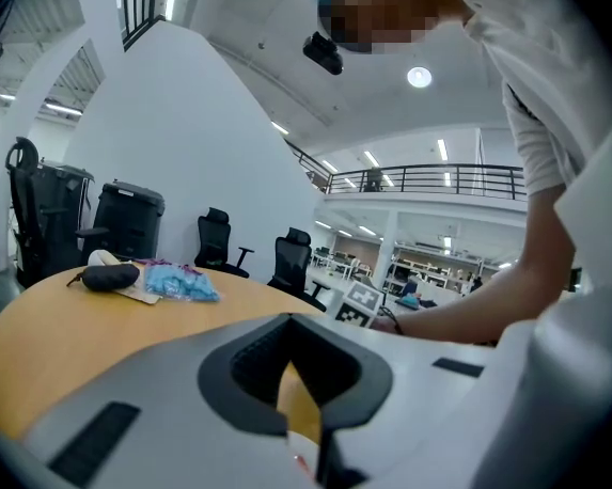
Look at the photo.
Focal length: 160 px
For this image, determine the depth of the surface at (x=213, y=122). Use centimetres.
I'd estimate 157.3 centimetres.
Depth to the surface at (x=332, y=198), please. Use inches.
The camera is 190.5 inches from the surface at (x=332, y=198).
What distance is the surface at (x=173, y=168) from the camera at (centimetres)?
Around 140.6 centimetres.
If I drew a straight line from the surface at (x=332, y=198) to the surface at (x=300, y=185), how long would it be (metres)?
Around 2.030 metres.
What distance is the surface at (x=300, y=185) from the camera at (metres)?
3.055 metres.
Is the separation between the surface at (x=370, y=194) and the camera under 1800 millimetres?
no
